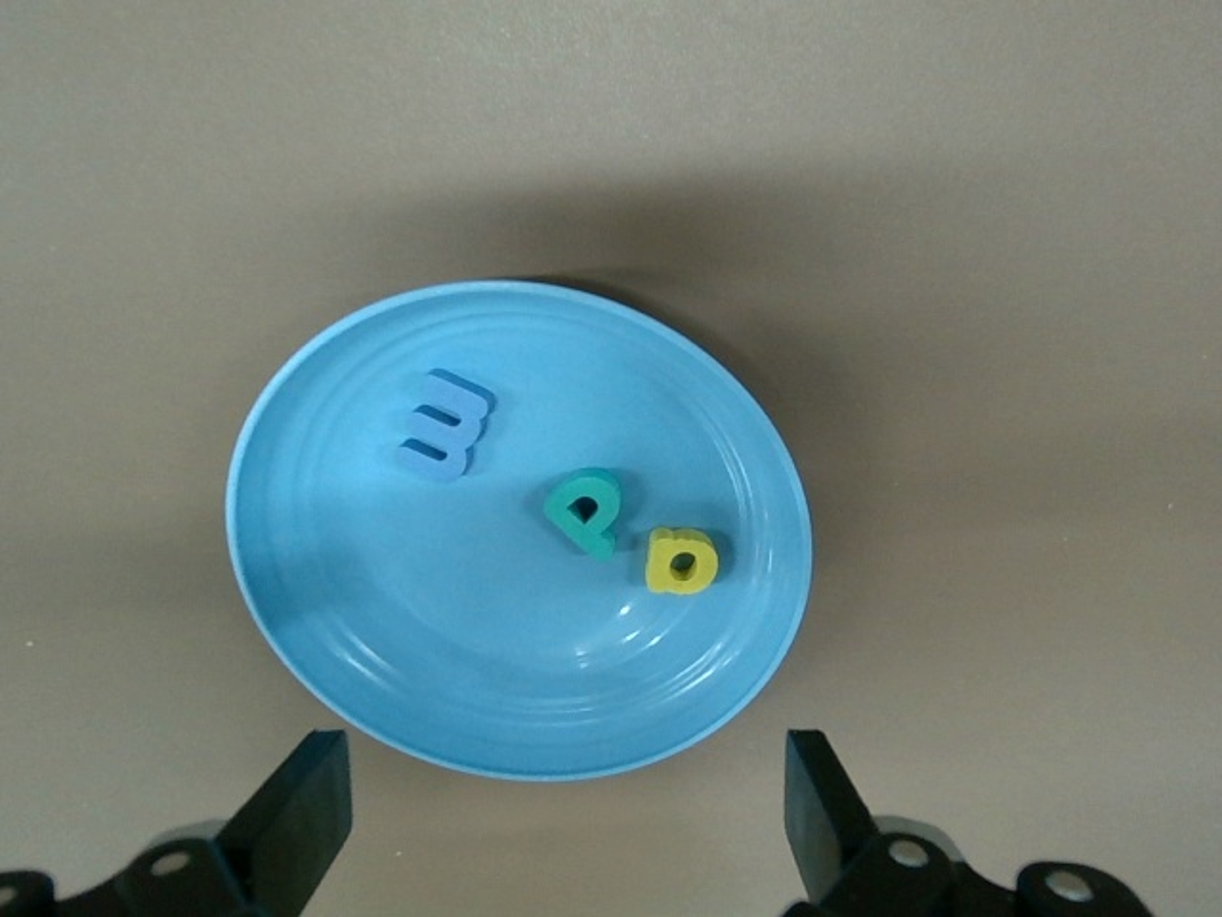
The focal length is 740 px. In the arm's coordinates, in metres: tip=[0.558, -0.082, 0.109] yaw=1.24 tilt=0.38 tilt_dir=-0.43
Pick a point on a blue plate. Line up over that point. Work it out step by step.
Blue plate: pixel (344, 633)
Going straight down, the gripper lands at: (596, 515)
Error right in the picture: about -0.096 m
Error up in the picture: about -0.050 m
Picture right, in the arm's axes = (cos(yaw), sin(yaw)) = (cos(1.24), sin(1.24)) = (0.325, 0.946)
Picture up, in the arm's axes = (-sin(yaw), cos(yaw)) = (-0.946, 0.325)
Move = error right * picture right + error up * picture up = -0.096 * (0.325, 0.946) + (-0.050) * (-0.946, 0.325) = (0.016, -0.107) m
Goal = tip + move = (0.558, -0.082) + (0.016, -0.107) = (0.574, -0.189) m
Distance to move = sqrt(0.016^2 + (-0.107)^2) = 0.108 m
Lined up before the move (within 0.02 m)? 0.108 >= 0.02, so no
